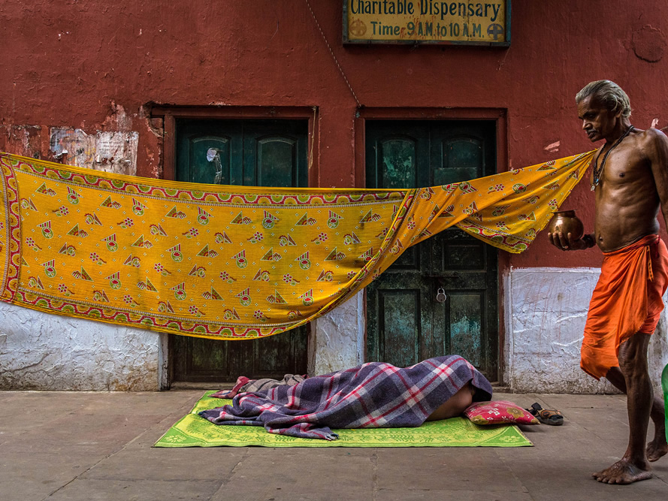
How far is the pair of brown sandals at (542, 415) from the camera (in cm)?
405.5
